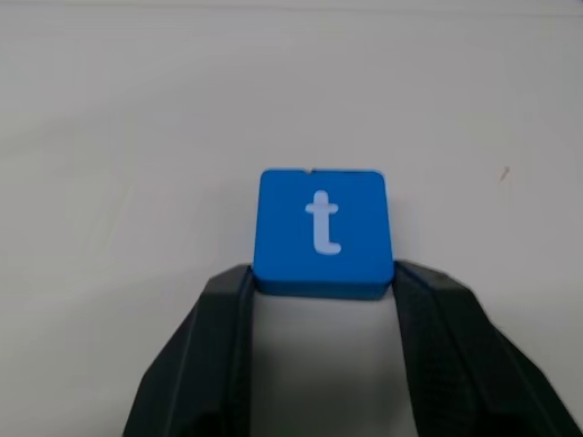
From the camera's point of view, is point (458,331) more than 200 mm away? no
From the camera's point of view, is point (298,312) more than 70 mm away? yes
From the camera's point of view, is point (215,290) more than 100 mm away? no
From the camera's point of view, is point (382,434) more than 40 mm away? yes
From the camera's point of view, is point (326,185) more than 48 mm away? yes
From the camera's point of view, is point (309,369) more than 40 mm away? yes
